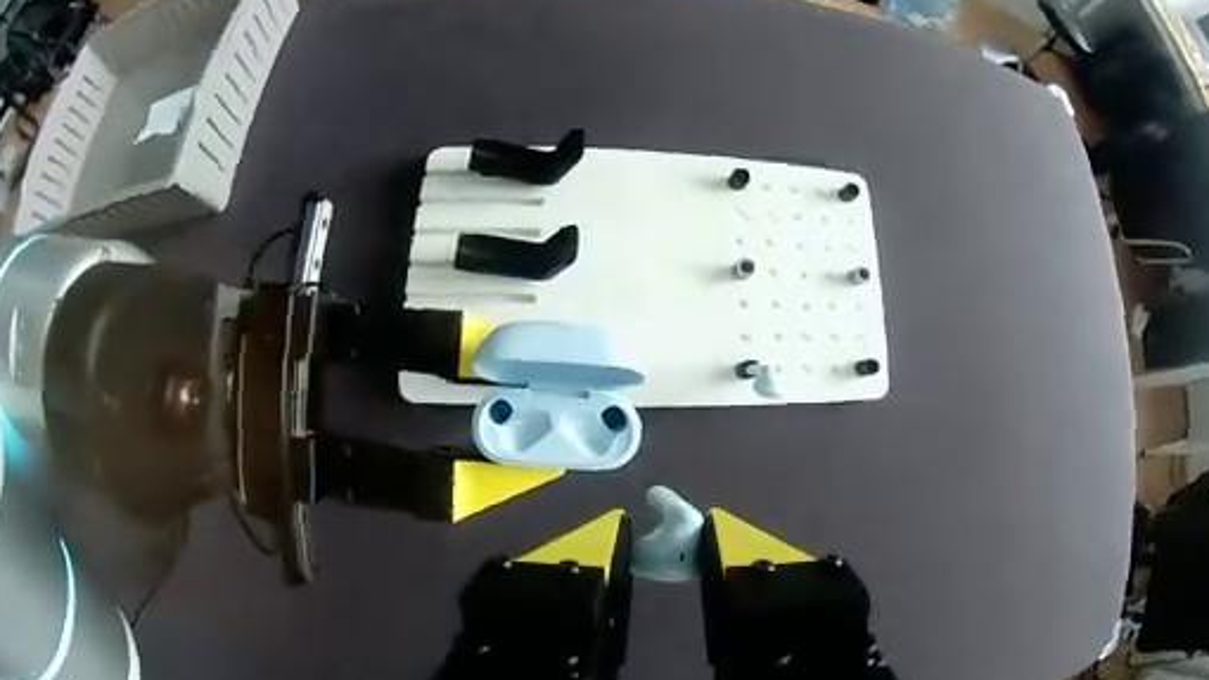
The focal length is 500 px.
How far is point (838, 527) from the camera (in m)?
0.290
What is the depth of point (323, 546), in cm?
22.8
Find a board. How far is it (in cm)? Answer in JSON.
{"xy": [664, 223], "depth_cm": 29.6}
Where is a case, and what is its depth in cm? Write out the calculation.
Location: (560, 425)
Endpoints: (484, 396), (622, 396)
Span in the image = 622 - 484 = 138 px
Actual span ≈ 4.0 cm
Distance from the camera = focal length · actual span / span in the image = 500 · 4.0 / 138 = 14.5 cm
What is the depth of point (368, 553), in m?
0.234
